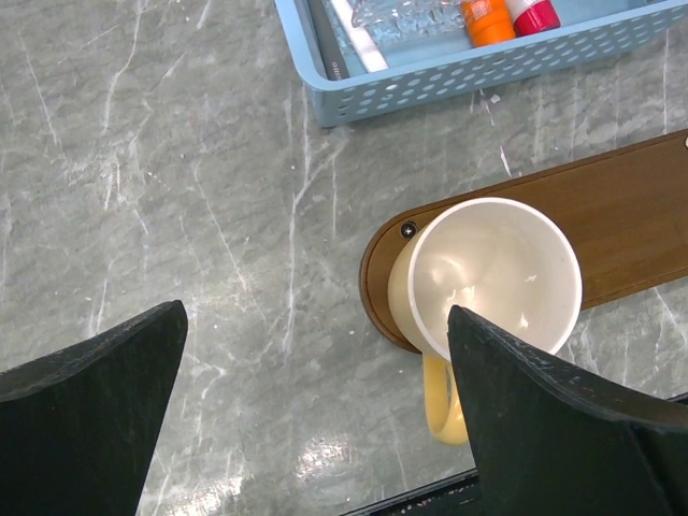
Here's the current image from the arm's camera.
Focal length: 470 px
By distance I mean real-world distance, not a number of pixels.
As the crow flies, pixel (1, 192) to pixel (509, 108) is 38 cm.
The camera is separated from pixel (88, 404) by 9 cm.
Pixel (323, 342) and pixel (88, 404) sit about 24 cm from each other.
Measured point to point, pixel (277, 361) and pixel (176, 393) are 7 cm apart.
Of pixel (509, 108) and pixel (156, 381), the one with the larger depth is pixel (509, 108).
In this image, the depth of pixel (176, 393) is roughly 31 cm.
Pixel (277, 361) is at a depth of 32 cm.
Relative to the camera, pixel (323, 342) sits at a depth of 33 cm.
